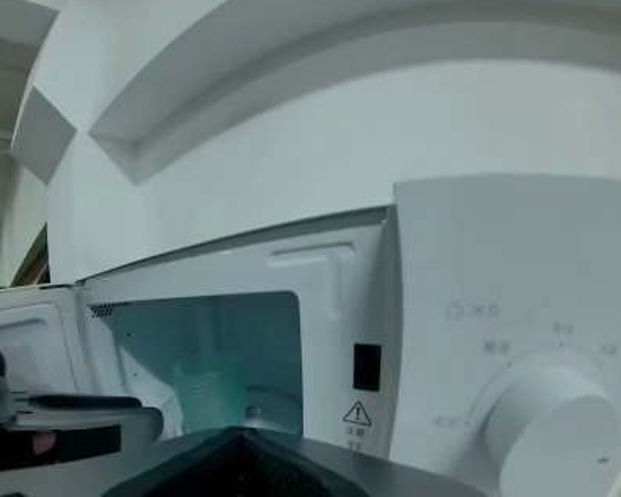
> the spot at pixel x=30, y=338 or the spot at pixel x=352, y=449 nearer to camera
The spot at pixel x=352, y=449
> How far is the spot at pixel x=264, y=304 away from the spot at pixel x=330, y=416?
31.9 centimetres
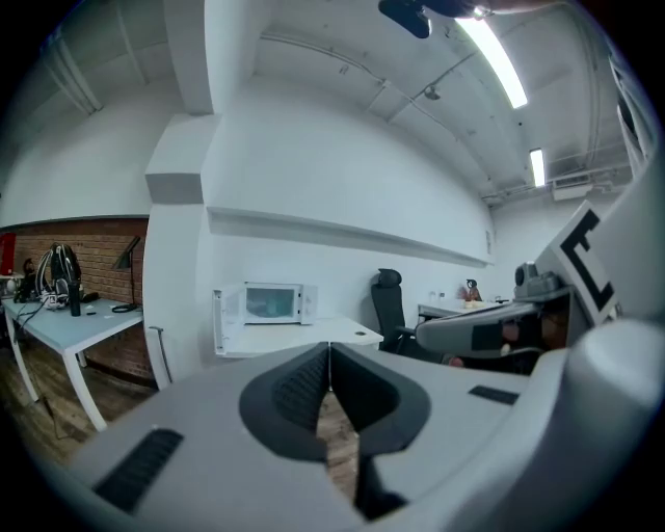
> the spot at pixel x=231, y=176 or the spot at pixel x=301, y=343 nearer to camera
The spot at pixel x=301, y=343
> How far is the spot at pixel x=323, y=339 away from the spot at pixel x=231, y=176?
119.2 centimetres
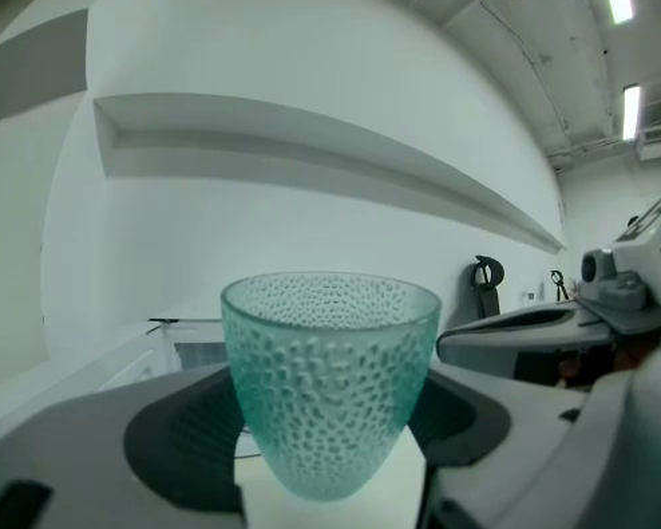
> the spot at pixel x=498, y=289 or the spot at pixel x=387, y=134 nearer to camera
The spot at pixel x=387, y=134
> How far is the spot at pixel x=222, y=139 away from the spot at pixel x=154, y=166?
20.6 centimetres
